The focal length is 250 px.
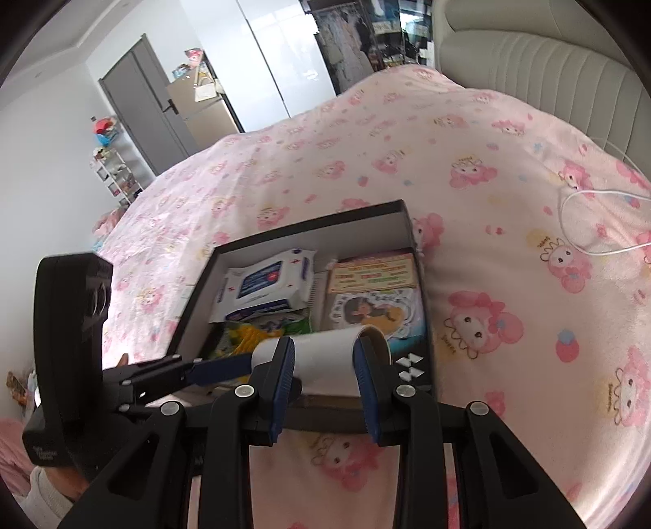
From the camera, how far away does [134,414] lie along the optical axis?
83 mm

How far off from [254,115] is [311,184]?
1559 millimetres

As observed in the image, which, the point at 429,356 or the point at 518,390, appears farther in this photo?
the point at 429,356

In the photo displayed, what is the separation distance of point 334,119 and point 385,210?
0.776m

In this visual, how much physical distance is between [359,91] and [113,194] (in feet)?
8.605

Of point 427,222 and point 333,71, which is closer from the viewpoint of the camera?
point 427,222

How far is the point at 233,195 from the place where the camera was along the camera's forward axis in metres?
0.671

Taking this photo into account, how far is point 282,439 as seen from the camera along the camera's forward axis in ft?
0.823

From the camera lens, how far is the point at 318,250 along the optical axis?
350mm

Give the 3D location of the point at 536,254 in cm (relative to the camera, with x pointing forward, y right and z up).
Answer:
(21.2, 25.0, 2.9)

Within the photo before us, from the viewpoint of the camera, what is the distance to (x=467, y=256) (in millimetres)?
265

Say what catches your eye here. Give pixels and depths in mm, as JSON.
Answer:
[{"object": "pink bedspread", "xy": [467, 183], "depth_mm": 327}, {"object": "box", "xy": [400, 210], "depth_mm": 289}]

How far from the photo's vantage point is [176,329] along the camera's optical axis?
286mm

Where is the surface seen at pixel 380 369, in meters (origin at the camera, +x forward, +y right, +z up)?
(0.093, 0.023, -0.036)

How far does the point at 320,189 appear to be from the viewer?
0.547 m

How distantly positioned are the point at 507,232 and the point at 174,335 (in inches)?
17.55

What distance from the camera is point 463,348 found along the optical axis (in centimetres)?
21.1

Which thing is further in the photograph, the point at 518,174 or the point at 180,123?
the point at 180,123
